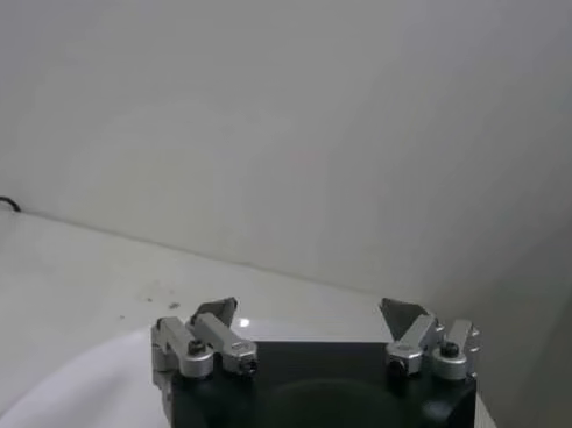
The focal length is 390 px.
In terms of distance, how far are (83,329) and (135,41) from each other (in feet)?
1.22

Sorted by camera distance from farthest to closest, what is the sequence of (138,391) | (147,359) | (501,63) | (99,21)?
(99,21), (501,63), (147,359), (138,391)

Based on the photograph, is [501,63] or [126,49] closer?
[501,63]

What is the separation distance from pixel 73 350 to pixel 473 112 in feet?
1.68

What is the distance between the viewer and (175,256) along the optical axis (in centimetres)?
55.6

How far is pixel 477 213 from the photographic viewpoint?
516mm

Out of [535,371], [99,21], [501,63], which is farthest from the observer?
[535,371]

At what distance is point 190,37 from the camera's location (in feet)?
1.66

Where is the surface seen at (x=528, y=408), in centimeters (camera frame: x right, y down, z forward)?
(37.3, 30.0, 58.0)

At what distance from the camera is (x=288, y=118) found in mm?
515

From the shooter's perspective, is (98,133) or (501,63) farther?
(98,133)

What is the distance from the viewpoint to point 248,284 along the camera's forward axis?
1.716 ft

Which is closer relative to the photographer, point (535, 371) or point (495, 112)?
point (495, 112)

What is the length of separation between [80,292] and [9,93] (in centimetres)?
33.6

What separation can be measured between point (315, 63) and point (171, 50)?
0.627 feet

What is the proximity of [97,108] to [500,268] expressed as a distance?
0.61 m

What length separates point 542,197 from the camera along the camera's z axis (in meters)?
0.50

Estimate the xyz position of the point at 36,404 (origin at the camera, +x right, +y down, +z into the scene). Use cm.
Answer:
(-16.0, 12.3, 24.7)

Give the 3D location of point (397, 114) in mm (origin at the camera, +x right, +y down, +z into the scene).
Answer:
(144, -128, 497)

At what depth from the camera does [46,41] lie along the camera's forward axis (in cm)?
53.2

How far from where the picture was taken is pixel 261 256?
1.865 ft

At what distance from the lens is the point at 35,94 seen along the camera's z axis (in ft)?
1.81

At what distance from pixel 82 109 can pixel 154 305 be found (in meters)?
0.31
